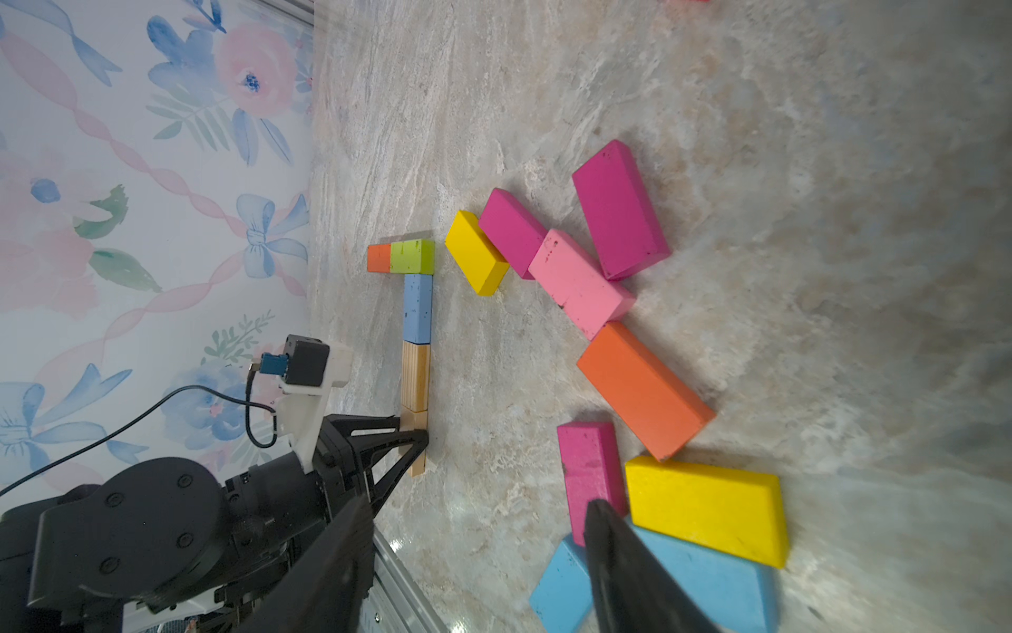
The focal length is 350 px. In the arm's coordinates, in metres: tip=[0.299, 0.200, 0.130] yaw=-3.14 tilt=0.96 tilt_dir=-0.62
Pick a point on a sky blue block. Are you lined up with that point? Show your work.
Sky blue block: at (712, 586)
Going straight down, the gripper lands at: (657, 442)
Offset right in the image ≈ 0.020 m
Offset up in the image ≈ -0.051 m
Image right, in the arm's axes = (cos(yaw), sin(yaw)) = (cos(-3.14), sin(-3.14)) = (-1.000, -0.002)
Image up, in the arm's axes = (-sin(yaw), cos(yaw)) = (0.002, -1.000)
Move = offset right × image right + offset up × image up = 0.020 × (-1.000, -0.002) + (-0.051) × (0.002, -1.000) = (-0.020, 0.051) m
Goal = tip + move = (0.299, 0.200) + (-0.020, 0.051) = (0.279, 0.251) m
Length of the move = √((-0.020)² + 0.051²) = 0.055 m
Lined up (within 0.02 m)? 0.055 ≥ 0.02, so no
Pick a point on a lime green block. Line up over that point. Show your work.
Lime green block: at (411, 257)
Going straight down, the gripper lands at: (657, 442)
Offset right in the image ≈ -0.229 m
Offset up in the image ≈ 0.111 m
Image right, in the arm's axes = (cos(yaw), sin(yaw)) = (cos(-3.14), sin(-3.14)) = (-1.000, -0.002)
Image up, in the arm's axes = (-sin(yaw), cos(yaw)) = (0.002, -1.000)
Move = offset right × image right + offset up × image up = -0.229 × (-1.000, -0.002) + 0.111 × (0.002, -1.000) = (0.229, -0.111) m
Goal = tip + move = (0.299, 0.200) + (0.229, -0.111) = (0.528, 0.089) m
Length of the move = √(0.229² + (-0.111)²) = 0.254 m
Lined up before moving (within 0.02 m)? 0.254 ≥ 0.02, so no
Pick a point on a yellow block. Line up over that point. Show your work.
Yellow block: at (706, 508)
Going straight down, the gripper lands at: (657, 442)
Offset right in the image ≈ 0.019 m
Offset up in the image ≈ -0.021 m
Image right, in the arm's axes = (cos(yaw), sin(yaw)) = (cos(-3.14), sin(-3.14)) = (-1.000, -0.002)
Image up, in the arm's axes = (-sin(yaw), cos(yaw)) = (0.002, -1.000)
Move = offset right × image right + offset up × image up = 0.019 × (-1.000, -0.002) + (-0.021) × (0.002, -1.000) = (-0.019, 0.021) m
Goal = tip + move = (0.299, 0.200) + (-0.019, 0.021) = (0.280, 0.221) m
Length of the move = √((-0.019)² + 0.021²) = 0.028 m
Lined up before moving (within 0.02 m)? 0.028 ≥ 0.02, so no
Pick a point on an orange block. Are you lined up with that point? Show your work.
Orange block: at (380, 257)
Going straight down, the gripper lands at: (657, 442)
Offset right in the image ≈ -0.296 m
Offset up in the image ≈ 0.121 m
Image right, in the arm's axes = (cos(yaw), sin(yaw)) = (cos(-3.14), sin(-3.14)) = (-1.000, -0.002)
Image up, in the arm's axes = (-sin(yaw), cos(yaw)) = (0.002, -1.000)
Move = offset right × image right + offset up × image up = -0.296 × (-1.000, -0.002) + 0.121 × (0.002, -1.000) = (0.296, -0.120) m
Goal = tip + move = (0.299, 0.200) + (0.296, -0.120) = (0.595, 0.080) m
Length of the move = √(0.296² + (-0.120)²) = 0.319 m
Lined up (within 0.02 m)? 0.319 ≥ 0.02, so no
